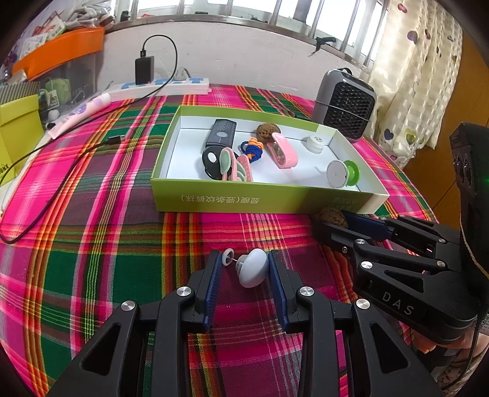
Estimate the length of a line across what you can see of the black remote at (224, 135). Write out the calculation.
True size ≈ 2.6 cm
Edge pixels: (210, 132), (234, 137)
Apparent size = √((234 − 210)² + (137 − 132)²) = 25 px
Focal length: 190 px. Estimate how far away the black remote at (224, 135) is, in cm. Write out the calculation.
Depth = focal length × true size / apparent size = 190 × 2.6 / 25 = 19.8 cm
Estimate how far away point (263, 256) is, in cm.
10.9
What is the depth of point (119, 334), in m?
0.045
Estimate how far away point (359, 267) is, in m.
0.084
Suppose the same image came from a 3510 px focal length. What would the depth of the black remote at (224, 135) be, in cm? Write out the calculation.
Depth = focal length × true size / apparent size = 3510 × 2.6 / 25 = 365.0 cm
